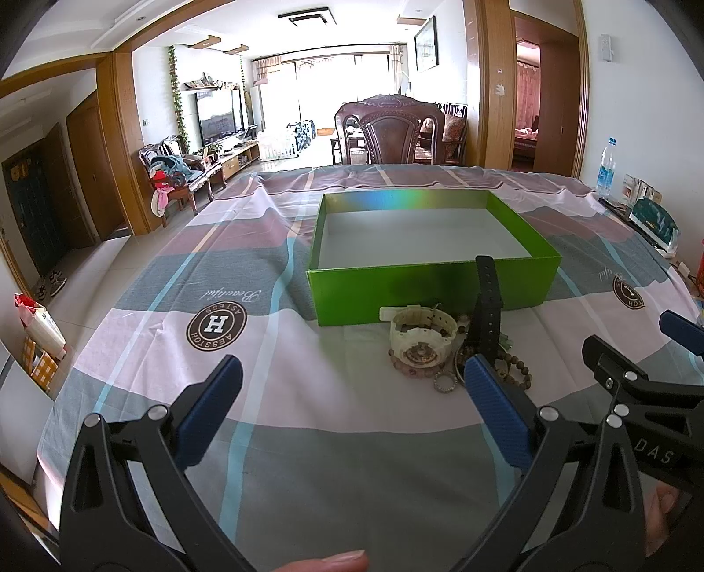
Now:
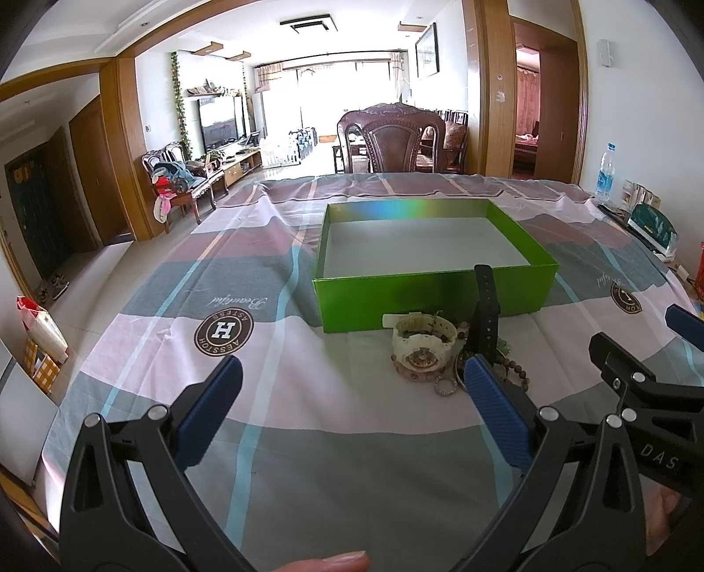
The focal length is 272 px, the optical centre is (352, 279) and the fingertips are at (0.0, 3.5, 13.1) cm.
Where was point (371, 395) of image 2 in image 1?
[367, 391]
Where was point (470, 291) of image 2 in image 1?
[471, 283]
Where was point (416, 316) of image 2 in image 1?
[415, 309]
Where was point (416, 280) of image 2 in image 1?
[415, 272]
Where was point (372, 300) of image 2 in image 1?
[368, 292]
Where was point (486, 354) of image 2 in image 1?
[487, 351]
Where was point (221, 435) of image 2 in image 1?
[217, 434]
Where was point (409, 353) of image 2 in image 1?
[407, 348]
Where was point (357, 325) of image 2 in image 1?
[353, 319]
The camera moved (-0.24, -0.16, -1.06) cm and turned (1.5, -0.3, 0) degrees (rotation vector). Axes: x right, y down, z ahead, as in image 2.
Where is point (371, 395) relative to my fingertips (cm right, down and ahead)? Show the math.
Same point in image 1: (367, 391)
Lens distortion: small
Without the rotation = (367, 391) rotated by (-1.5, 0.3, 0) degrees = (369, 399)
Shift in y = 399 - 395 = 4 px, too small to triangulate
Depth ≈ 22.8 cm
Right of the camera ≈ 1.7 cm
Down from the camera ≈ 10.4 cm
From the fingertips = (right, down, depth) - fingertips = (1.7, 10.4, 22.8) - (0.0, 3.5, 13.1) = (1.7, 6.9, 9.7) cm
Would the fingertips close on that exact spot? no
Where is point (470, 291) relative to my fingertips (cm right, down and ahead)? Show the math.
Same point in image 1: (471, 283)
Lens distortion: small
Without the rotation = (471, 283) rotated by (-1.5, 0.3, 0) degrees = (473, 290)
Shift in x = 473 - 470 = 3 px, too small to triangulate
Depth ≈ 26.0 cm
Right of the camera ≈ 12.1 cm
Down from the camera ≈ 1.2 cm
From the fingertips = (right, down, depth) - fingertips = (12.1, 1.2, 26.0) - (0.0, 3.5, 13.1) = (12.1, -2.3, 12.9) cm
Would the fingertips close on that exact spot? no
